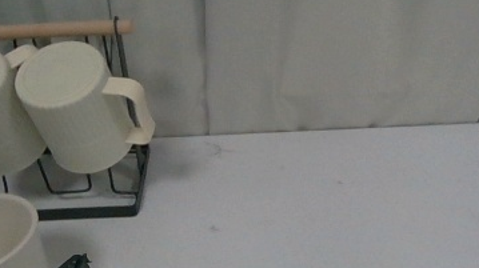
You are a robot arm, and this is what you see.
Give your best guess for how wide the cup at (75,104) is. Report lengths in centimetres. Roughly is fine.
9
